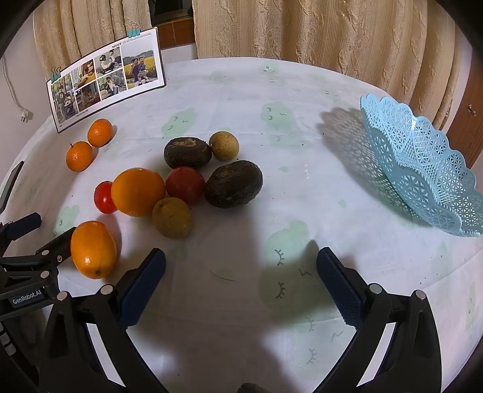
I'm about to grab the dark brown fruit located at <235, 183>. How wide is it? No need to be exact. Approx. 4 cm
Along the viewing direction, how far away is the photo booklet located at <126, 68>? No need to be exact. Approx. 26 cm
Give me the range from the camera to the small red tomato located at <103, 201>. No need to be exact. Approx. 12 cm
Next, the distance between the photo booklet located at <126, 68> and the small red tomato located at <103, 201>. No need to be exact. Approx. 32 cm
